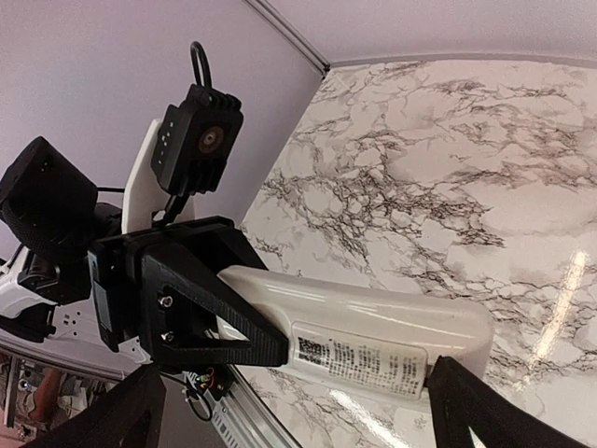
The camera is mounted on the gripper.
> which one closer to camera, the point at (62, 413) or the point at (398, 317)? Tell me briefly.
The point at (398, 317) is closest.
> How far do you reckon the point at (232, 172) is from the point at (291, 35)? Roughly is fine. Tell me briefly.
Approximately 40 cm.
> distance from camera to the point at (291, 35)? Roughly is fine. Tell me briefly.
About 75 cm from the camera.
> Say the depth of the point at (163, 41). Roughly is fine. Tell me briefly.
60 cm from the camera.
